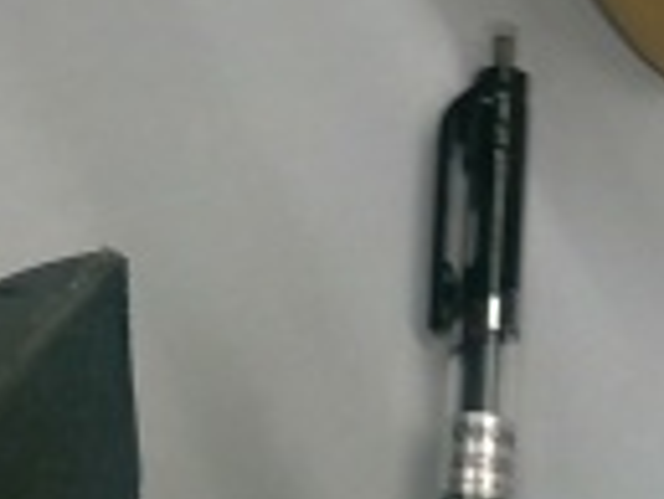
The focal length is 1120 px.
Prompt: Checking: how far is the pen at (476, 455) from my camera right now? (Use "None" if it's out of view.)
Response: Roughly 6.4 in

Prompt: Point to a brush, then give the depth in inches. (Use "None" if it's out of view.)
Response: None

